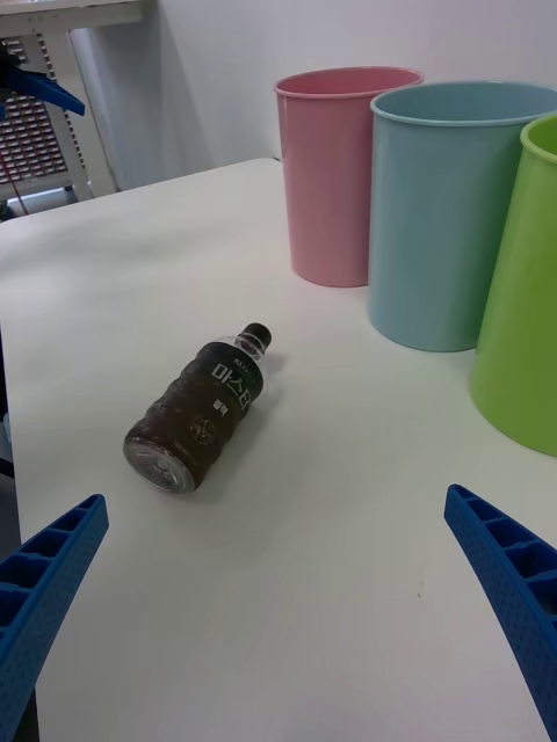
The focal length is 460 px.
lens-to-bottle distance = 13.2in
width (the bottle) = 2.5in
